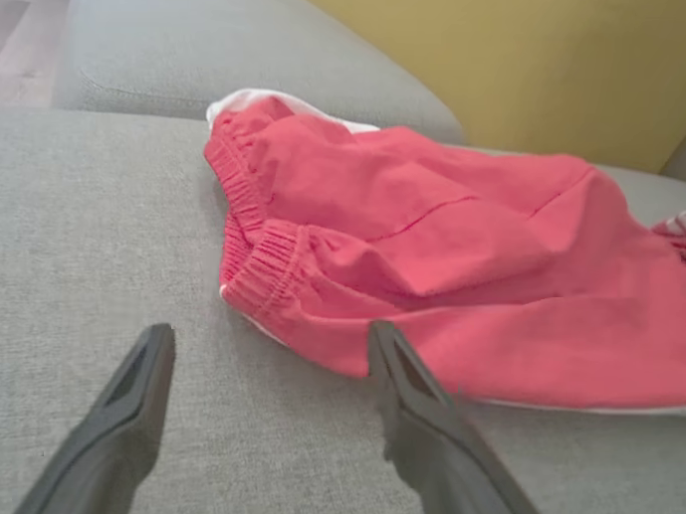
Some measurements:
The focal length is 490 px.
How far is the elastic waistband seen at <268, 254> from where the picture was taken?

Roughly 19.2 centimetres from the viewpoint.

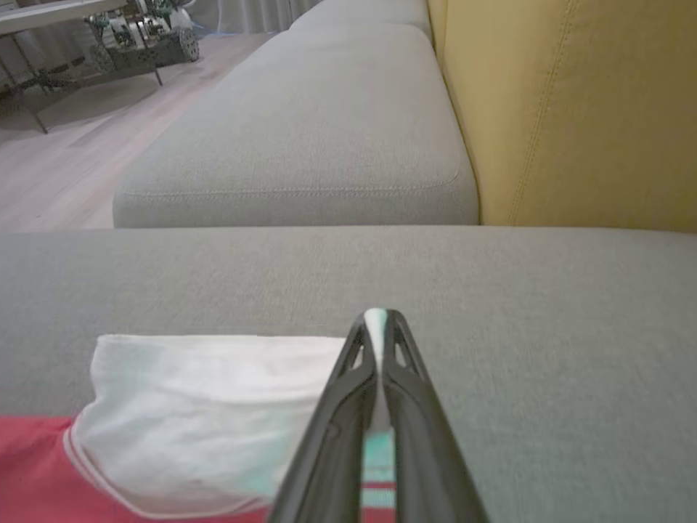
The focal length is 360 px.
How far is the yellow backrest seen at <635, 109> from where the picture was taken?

Roughly 33.7 centimetres from the viewpoint.

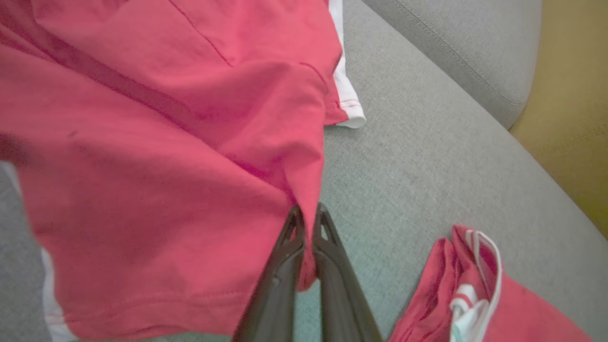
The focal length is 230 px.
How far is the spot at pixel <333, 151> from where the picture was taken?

Roughly 17.7 centimetres from the viewpoint.

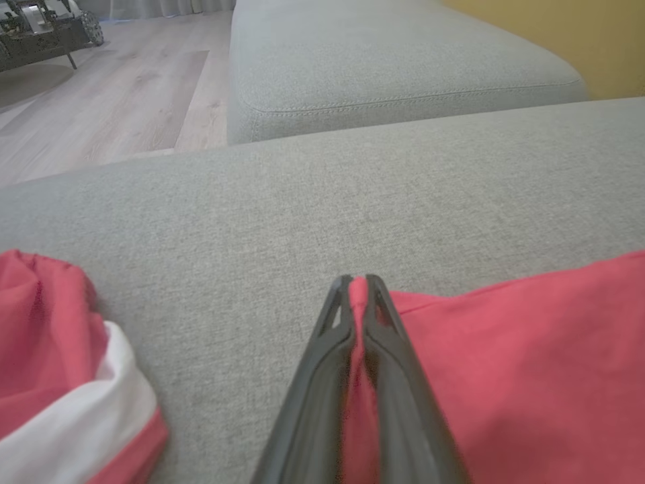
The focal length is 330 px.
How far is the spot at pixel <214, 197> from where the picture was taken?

Roughly 21.1 centimetres from the viewpoint.

